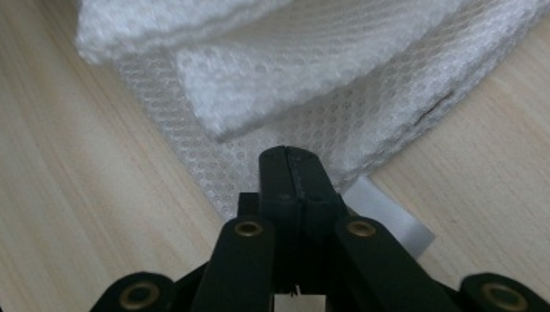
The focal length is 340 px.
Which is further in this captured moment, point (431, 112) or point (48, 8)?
point (48, 8)

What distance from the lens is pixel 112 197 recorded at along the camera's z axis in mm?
125

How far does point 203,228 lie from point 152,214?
21 mm

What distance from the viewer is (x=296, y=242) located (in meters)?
0.074

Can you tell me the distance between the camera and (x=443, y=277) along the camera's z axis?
109 millimetres

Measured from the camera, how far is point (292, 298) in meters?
0.112

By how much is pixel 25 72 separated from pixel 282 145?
12.0 cm

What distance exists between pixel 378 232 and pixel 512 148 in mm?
73

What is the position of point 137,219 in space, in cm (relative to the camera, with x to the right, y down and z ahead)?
(-5.2, 2.4, 12.3)

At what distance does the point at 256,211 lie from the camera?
0.077m

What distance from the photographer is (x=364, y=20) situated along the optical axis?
10.5 cm

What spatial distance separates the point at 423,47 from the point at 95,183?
0.409 feet

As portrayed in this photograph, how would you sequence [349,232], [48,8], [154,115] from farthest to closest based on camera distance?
[48,8] > [154,115] > [349,232]

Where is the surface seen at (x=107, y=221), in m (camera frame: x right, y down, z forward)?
(-0.063, 0.025, 0.124)

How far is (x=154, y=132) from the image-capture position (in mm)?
127

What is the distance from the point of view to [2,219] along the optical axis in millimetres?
129

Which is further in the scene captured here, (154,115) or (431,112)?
(154,115)
